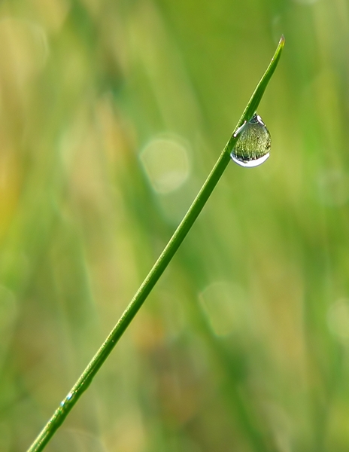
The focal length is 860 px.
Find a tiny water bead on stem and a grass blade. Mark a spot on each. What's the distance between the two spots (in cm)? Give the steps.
Tiny water bead on stem: at (252, 143), depth ≈ 4.9 cm
Grass blade: at (157, 265), depth ≈ 4.0 cm
Gap in the image plane ≈ 0.8 cm
Depth gap = 4.9 − 4.0 = 0.9 cm
Distance = √(gap in the image plane² + depth gap²) = √(0.8² + 0.9²) = 1.2 cm
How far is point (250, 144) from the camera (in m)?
0.049
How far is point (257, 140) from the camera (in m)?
0.050
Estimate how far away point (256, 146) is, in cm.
5.0
